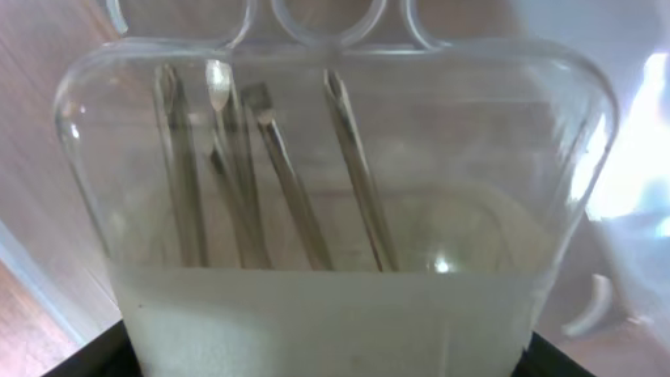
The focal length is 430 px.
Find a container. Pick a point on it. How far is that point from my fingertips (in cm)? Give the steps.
Where the fingertips would meet: pixel (314, 313), depth ≈ 9.5 cm
Container: pixel (486, 113), depth ≈ 19.5 cm
Ahead = object depth − fingertip depth = 19.5 − 9.5 = 10.0 cm
Right of the fingertips ≈ 7.9 cm
Down from the fingertips ≈ -5.5 cm
Total distance = √(ahead² + right² + down²) = √(10.0² + 7.9² + (-5.5)²) = 13.9 cm
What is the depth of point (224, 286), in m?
0.059
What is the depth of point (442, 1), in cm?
17.8
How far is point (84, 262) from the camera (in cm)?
24.5
